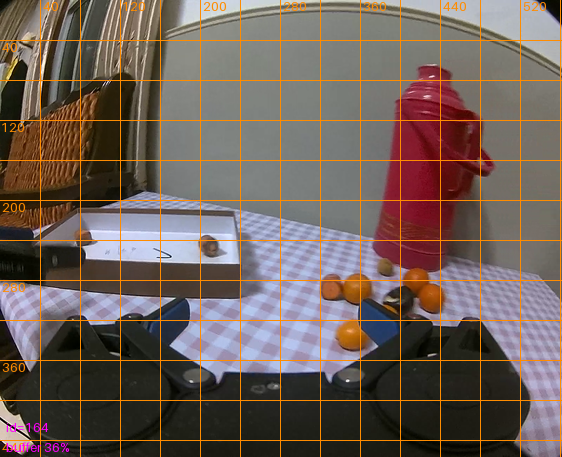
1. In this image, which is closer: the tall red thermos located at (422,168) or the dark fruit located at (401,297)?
dark fruit
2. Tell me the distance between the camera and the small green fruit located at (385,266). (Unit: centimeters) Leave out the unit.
37.7
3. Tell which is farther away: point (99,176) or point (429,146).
point (99,176)
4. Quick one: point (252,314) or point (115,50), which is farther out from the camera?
point (115,50)
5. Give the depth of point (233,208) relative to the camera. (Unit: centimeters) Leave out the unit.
69.9
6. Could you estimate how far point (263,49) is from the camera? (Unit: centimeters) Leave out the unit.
53.5
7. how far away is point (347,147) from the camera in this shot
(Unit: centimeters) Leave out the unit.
53.8
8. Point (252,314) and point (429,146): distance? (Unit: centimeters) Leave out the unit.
35.4
